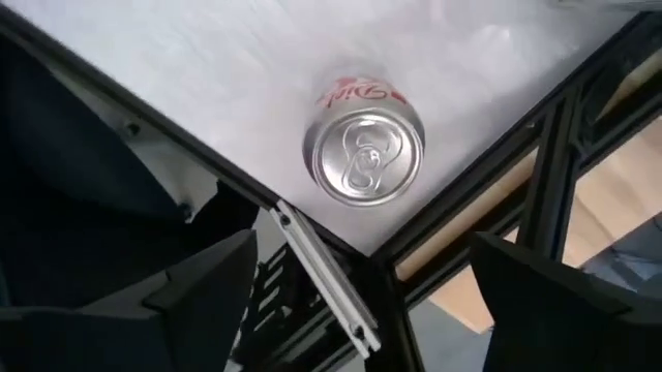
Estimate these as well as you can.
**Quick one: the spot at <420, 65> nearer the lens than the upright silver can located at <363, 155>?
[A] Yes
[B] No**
B

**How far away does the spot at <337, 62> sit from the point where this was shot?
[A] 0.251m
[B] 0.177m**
A

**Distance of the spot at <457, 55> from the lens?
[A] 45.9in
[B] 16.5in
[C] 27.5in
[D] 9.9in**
D

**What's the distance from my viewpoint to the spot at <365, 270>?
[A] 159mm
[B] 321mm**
B

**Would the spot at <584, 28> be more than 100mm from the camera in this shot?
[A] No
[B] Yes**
B

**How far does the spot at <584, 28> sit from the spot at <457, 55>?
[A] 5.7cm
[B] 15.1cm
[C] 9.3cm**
C

